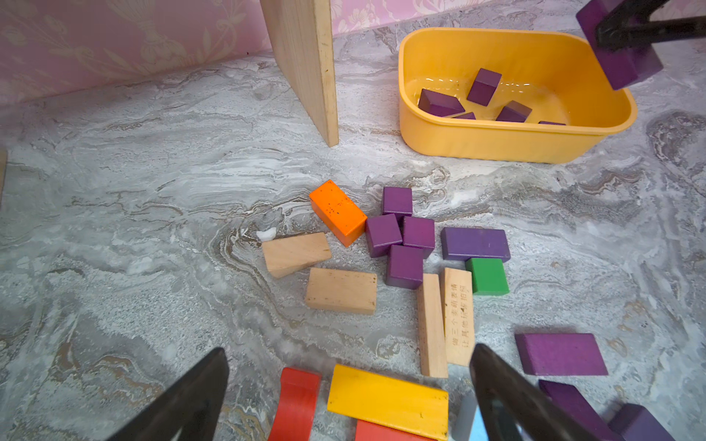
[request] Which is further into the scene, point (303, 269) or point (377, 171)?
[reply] point (377, 171)
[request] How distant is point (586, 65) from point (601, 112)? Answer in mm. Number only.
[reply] 66
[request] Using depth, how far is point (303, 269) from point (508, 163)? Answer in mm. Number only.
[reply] 274
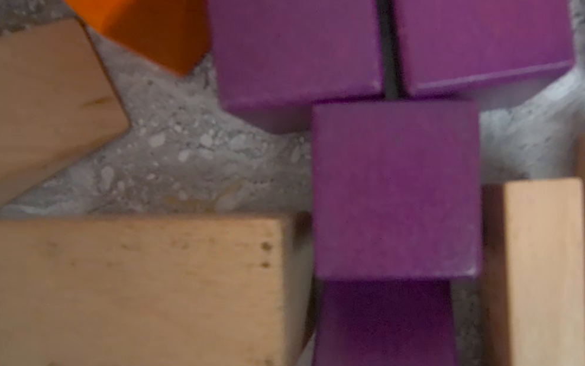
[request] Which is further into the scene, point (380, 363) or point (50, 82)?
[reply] point (50, 82)
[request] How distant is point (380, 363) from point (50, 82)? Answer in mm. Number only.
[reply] 97
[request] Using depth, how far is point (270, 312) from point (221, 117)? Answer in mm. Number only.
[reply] 52
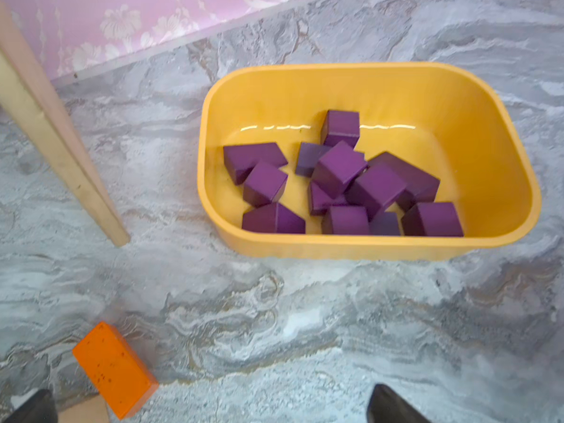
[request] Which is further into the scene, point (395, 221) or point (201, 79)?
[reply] point (201, 79)
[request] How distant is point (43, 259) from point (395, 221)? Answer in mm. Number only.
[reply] 317
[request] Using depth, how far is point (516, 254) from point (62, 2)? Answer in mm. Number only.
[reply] 506
